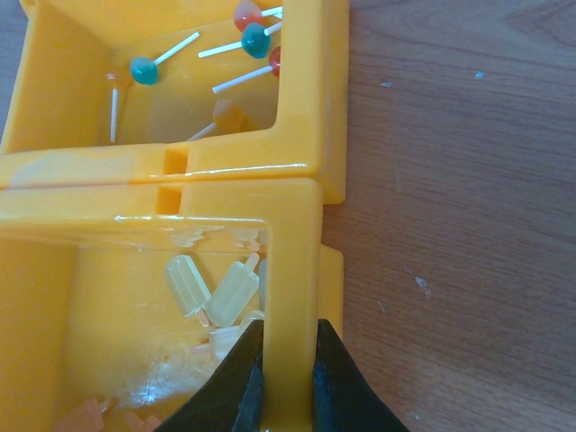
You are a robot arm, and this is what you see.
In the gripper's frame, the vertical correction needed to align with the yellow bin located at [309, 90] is 2.4 inches up.
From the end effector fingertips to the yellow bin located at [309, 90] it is 2.6 inches.
